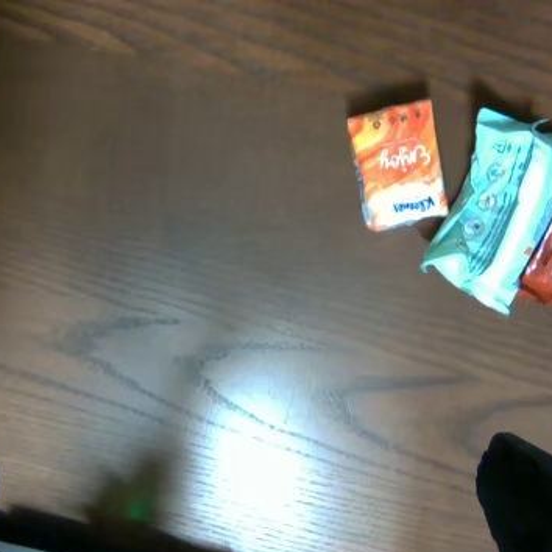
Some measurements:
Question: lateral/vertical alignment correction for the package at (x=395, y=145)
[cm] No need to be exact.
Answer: 10 to the right and 1 up

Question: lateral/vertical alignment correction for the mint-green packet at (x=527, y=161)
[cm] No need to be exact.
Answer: 18 to the right and 0 up

